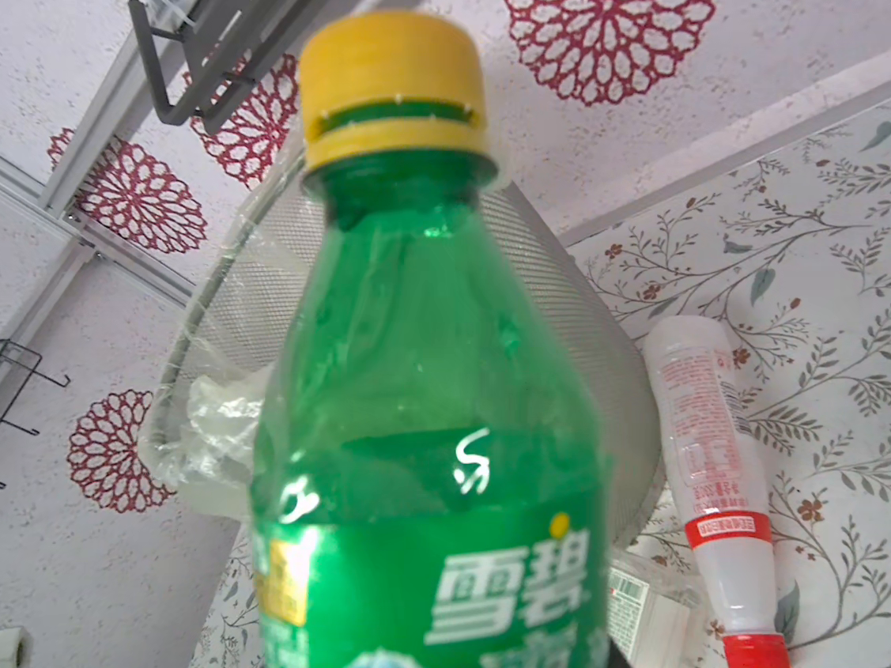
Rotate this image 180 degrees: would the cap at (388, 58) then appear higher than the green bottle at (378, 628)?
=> no
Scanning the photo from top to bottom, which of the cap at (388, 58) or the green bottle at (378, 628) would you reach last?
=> the green bottle
